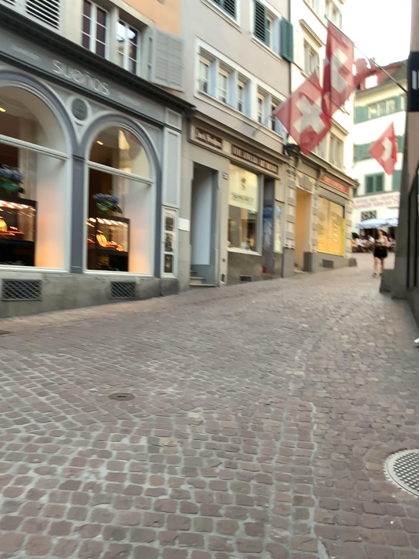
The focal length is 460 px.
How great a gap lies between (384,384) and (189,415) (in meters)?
1.80

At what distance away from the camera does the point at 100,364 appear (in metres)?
4.16

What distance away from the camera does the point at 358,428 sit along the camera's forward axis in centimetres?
308

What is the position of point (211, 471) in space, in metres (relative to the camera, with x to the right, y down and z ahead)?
(0.02, 1.04, 2.44)

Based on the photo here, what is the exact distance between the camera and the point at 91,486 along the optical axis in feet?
7.22

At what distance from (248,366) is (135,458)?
2.10 meters

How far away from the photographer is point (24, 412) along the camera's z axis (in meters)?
2.97

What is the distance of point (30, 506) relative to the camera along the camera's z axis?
202cm

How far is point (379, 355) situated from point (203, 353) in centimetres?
184

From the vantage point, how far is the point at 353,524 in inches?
81.0

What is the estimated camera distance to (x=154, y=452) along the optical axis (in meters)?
2.59

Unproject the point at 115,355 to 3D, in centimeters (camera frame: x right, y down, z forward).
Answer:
(-90, 80, 448)

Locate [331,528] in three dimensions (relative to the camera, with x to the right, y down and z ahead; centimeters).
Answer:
(54, 111, 203)

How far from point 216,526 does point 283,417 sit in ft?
4.40

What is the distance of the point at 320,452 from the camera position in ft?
8.98

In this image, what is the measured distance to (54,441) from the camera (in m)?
2.62
